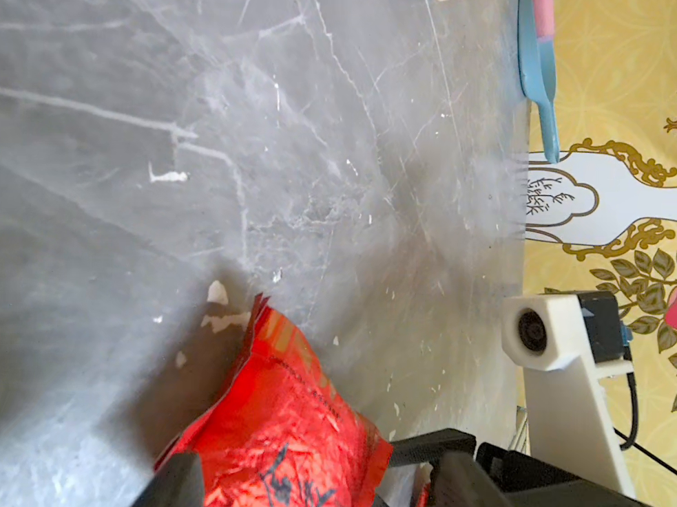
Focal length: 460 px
Input: Give me the depth of point <358, 290>. Report lengths in meters.
Output: Around 0.233 meters.
Input: Guess how far point <241, 447> is from the lens. Report lengths in meters.
Output: Its depth is about 0.132 meters.
Input: Am I right that point <277, 290> is closer to the camera than point <286, 425>, or not?
Output: no
Input: Less than 0.3 meters between the lens and the crumpled red foil packet near <286, 462>?
Output: yes
Input: Now find how far the crumpled red foil packet near <286, 462> is from point <286, 425>. Report lengths in meters.
Output: Looks like 0.010 meters.
Input: Compute the depth of point <51, 38> in camera coordinates. Report lengths in meters.
Output: Around 0.095 meters.
Input: How far off is point <51, 38> from point <646, 315>, in meters?
Output: Roughly 0.765 meters.
